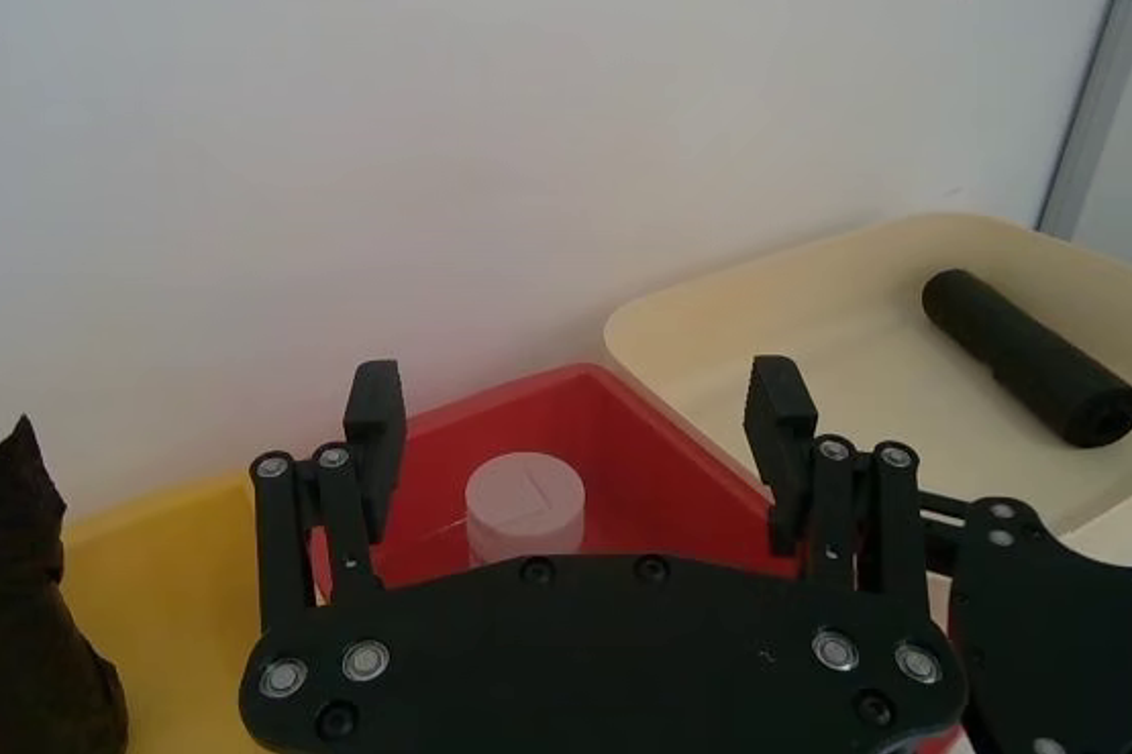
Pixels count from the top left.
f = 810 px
Hey, how wide's the roll at pixel (1082, 400) (centimetres)? Leave out the unit.
=> 4.9
Figure out the length of the roll at pixel (1082, 400). In centimetres, please. Leave out the unit.
=> 17.6
